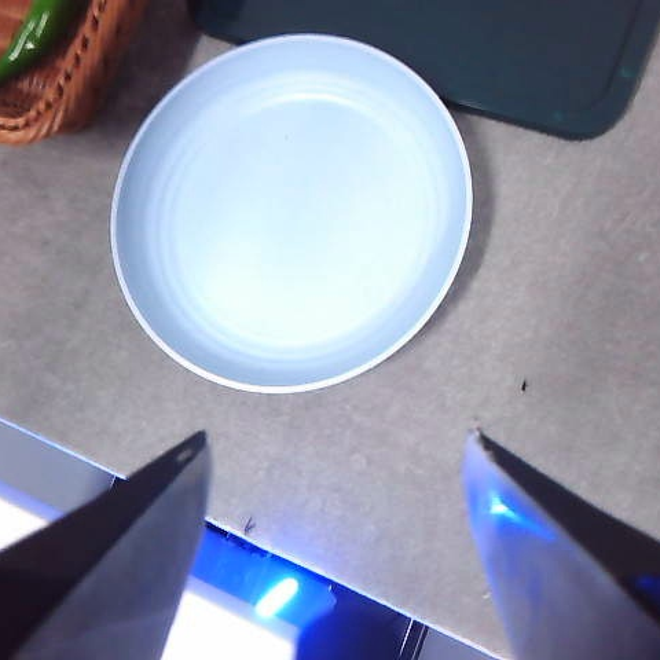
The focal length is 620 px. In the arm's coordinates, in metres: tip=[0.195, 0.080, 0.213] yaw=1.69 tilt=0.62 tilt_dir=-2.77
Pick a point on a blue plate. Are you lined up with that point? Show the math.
Blue plate: at (293, 206)
Spot straight below the gripper: (406, 474)
Error right in the image ≈ -0.062 m
Error up in the image ≈ 0.149 m
Image right, in the arm's axes = (cos(yaw), sin(yaw)) = (cos(1.69), sin(1.69)) = (-0.119, 0.993)
Image up, in the arm's axes = (-sin(yaw), cos(yaw)) = (-0.993, -0.119)
Move = error right × image right + error up × image up = -0.062 × (-0.119, 0.993) + 0.149 × (-0.993, -0.119) = (-0.141, -0.079) m
Target = tip + move = (0.195, 0.080) + (-0.141, -0.079) = (0.054, 0.001) m
Distance to move = √((-0.141)² + (-0.079)²) = 0.162 m
Lined up (within 0.02 m)? 0.162 ≥ 0.02, so no
